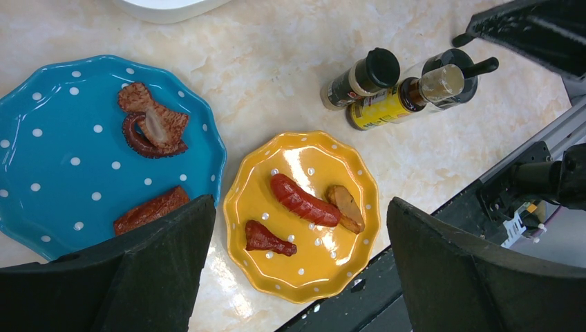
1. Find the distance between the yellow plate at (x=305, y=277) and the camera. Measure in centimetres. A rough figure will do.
The range from the camera to the yellow plate at (x=305, y=277) is 35cm.
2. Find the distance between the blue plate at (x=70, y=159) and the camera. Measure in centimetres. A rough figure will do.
The range from the camera to the blue plate at (x=70, y=159) is 27cm.
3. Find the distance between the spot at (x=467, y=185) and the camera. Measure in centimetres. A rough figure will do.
The range from the camera to the spot at (x=467, y=185) is 47cm.
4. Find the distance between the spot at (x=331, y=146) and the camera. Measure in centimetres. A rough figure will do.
The range from the camera to the spot at (x=331, y=146) is 37cm.
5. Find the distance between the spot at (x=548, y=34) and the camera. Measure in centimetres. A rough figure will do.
The range from the camera to the spot at (x=548, y=34) is 19cm.
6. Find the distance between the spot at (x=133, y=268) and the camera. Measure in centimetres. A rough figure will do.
The range from the camera to the spot at (x=133, y=268) is 8cm.
